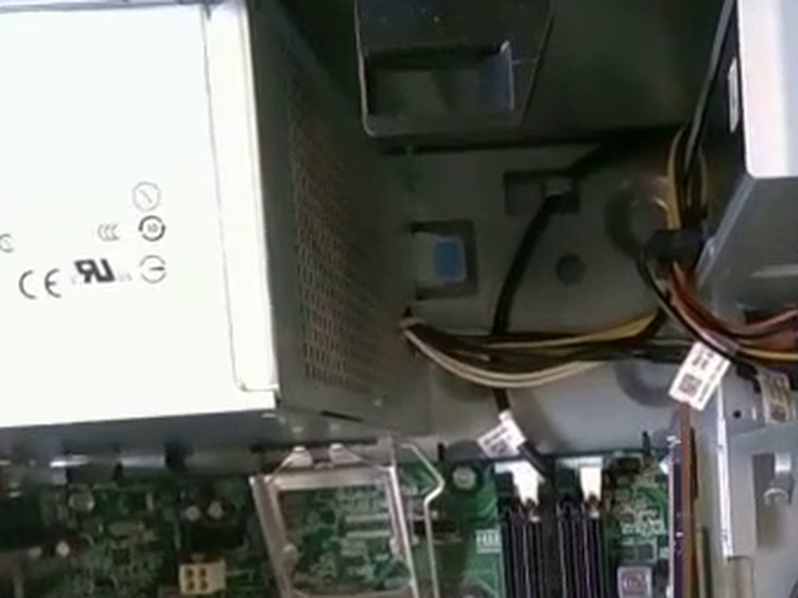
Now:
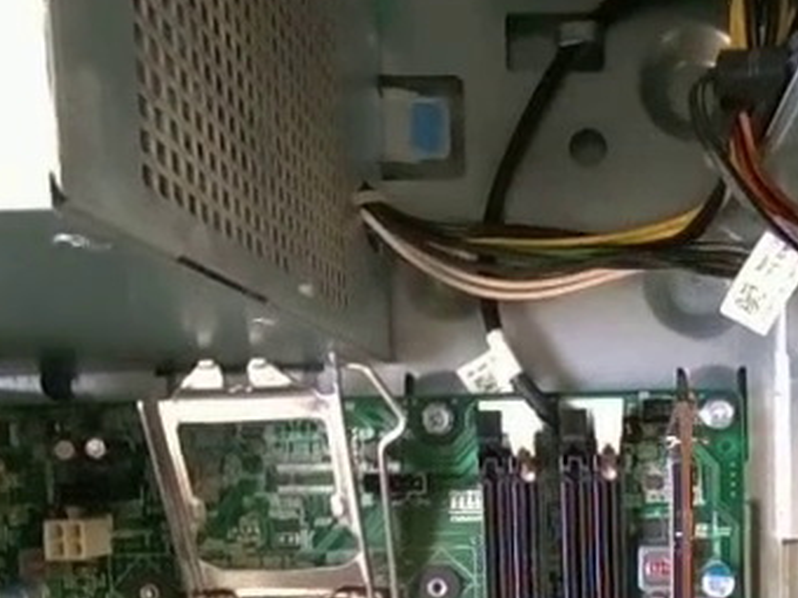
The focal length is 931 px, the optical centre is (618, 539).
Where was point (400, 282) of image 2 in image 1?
[432, 375]
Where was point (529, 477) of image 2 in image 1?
[534, 519]
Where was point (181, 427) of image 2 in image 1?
[279, 494]
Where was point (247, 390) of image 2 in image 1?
[329, 466]
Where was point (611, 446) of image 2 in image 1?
[594, 494]
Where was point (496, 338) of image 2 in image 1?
[506, 416]
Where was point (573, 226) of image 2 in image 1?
[560, 329]
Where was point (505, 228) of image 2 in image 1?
[510, 335]
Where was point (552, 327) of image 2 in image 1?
[547, 402]
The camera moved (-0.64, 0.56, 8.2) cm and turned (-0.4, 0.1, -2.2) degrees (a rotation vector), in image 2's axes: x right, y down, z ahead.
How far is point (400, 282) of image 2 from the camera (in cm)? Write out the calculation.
In image 1: (432, 375)
Lens distortion: small
With the camera's turn undone = (432, 375) rotated by (0.4, -0.1, 2.2) degrees = (437, 361)
Parallax in y = 361 − 282 = 79 px
Pixels from centre = 361 − 539 = -178 px
Depth = (focal length × move down − pixels from centre × move ahead) ÷ parallax = (931 × 0.56 − (-178) × 8.2) ÷ 79 = (521.36 − (-1459.6)) ÷ 79 = 1980.96 ÷ 79 = 25.1 cm
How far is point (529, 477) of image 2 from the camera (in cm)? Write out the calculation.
In image 1: (534, 519)
Lens distortion: small
With the camera's turn undone = (534, 519) rotated by (0.4, -0.1, 2.2) degrees = (533, 509)
Parallax in y = 509 − 477 = 32 px
Pixels from centre = 509 − 539 = -30 px
Depth = (focal length × move down − pixels from centre × move ahead) ÷ parallax = (931 × 0.56 − (-30) × 8.2) ÷ 32 = (521.36 − (-246)) ÷ 32 = 767.36 ÷ 32 = 24.0 cm
